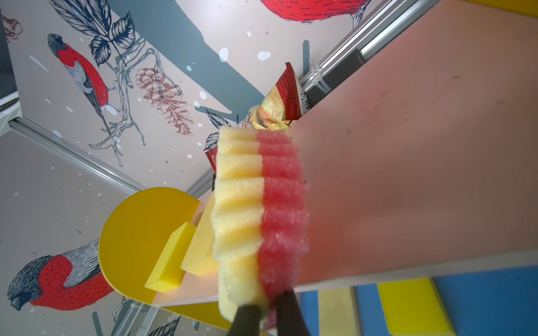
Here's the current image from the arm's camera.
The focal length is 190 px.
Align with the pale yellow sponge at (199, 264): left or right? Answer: Relative to the gripper, the pale yellow sponge at (199, 264) is on the left.
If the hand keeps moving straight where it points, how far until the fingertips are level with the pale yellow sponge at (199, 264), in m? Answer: Looking down the gripper's axis, the fingertips are behind the pale yellow sponge at (199, 264) by 0.076 m.
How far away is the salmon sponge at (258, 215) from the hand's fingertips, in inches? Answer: The straight-line distance between the gripper tips and the salmon sponge at (258, 215) is 1.4 in.
